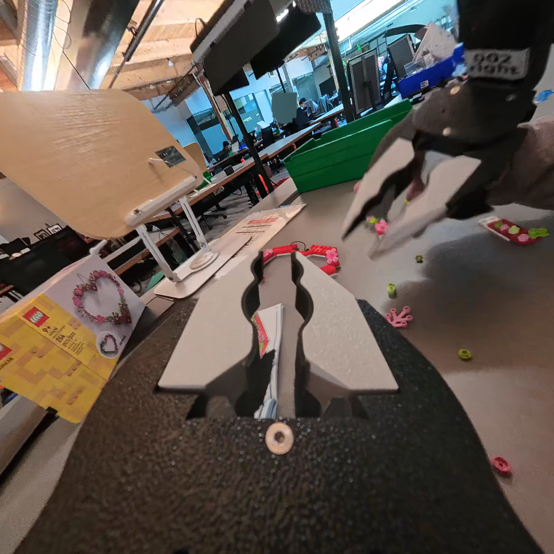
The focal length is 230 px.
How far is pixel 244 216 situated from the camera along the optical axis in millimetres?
736

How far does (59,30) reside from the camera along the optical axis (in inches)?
108.70

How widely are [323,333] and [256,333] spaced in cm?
2.3

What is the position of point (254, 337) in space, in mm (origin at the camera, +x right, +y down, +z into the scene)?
(-7, 20, 78)

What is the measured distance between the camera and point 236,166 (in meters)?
2.401

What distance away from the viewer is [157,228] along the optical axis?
227.0 cm

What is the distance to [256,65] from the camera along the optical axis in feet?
2.342

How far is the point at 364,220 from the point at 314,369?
0.183 m

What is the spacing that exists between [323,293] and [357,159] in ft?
1.807

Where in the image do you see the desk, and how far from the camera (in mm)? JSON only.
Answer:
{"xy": [374, 282], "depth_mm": 273}

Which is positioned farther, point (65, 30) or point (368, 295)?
point (65, 30)

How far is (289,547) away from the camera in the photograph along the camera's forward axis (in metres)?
0.037

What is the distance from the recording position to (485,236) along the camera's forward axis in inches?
10.21

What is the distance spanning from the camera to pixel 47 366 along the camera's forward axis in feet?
0.900

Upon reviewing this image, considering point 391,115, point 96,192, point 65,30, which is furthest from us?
point 65,30

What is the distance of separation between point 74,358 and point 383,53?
638.4 cm

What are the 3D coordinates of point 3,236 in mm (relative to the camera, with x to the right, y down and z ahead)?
(-5824, -865, 4957)

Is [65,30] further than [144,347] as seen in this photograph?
Yes
